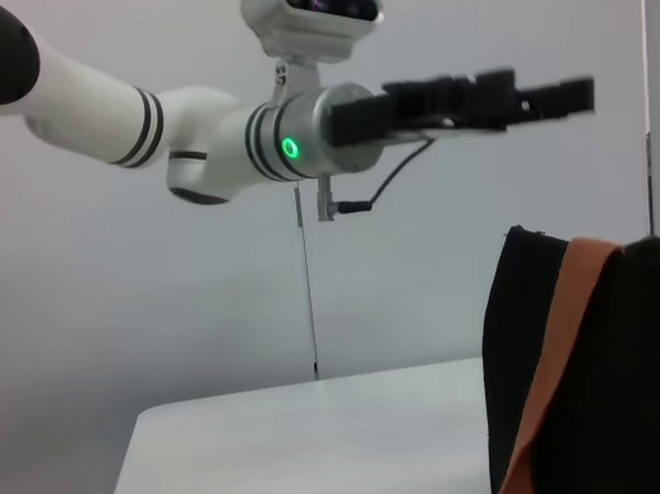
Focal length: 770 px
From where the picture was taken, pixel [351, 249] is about 82.5 cm away.
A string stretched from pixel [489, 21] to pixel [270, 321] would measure 39.0 cm.
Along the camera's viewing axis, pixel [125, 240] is 80.0 cm out.
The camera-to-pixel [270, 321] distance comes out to 83.1 cm.
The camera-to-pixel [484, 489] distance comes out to 57.8 cm.
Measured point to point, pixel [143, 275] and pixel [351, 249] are 21.7 cm apart.
